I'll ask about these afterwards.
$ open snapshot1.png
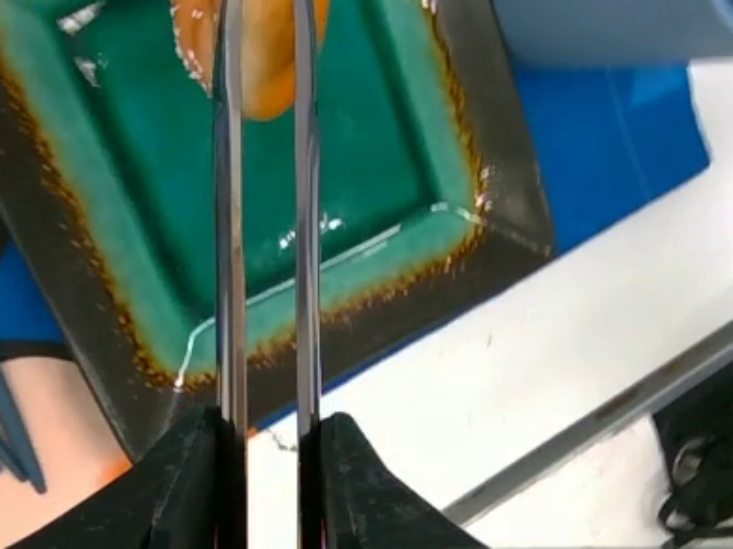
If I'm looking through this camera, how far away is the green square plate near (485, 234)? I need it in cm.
32.4 centimetres

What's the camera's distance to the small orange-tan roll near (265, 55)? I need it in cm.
16.2 centimetres

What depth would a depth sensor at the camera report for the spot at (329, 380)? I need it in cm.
29.3 centimetres

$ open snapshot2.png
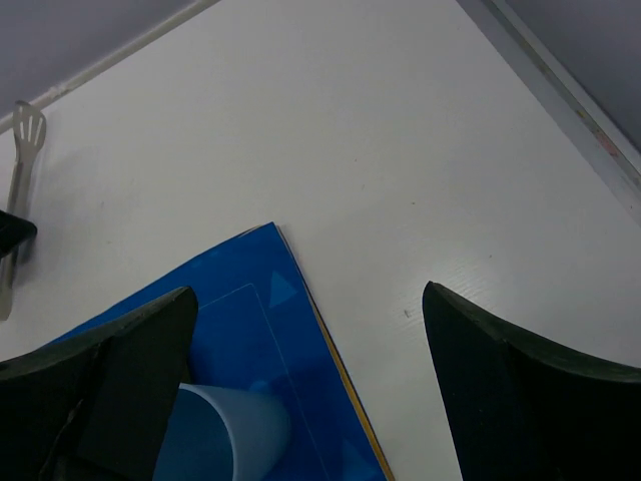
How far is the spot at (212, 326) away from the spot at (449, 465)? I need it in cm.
23.1 centimetres

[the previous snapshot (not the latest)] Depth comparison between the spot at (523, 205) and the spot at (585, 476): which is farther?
The spot at (585, 476)

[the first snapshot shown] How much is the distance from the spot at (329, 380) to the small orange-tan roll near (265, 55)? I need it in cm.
15.9 centimetres

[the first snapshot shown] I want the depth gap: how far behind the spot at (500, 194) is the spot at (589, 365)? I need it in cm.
6.5 centimetres

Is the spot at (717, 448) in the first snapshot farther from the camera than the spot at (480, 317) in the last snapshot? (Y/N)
Y

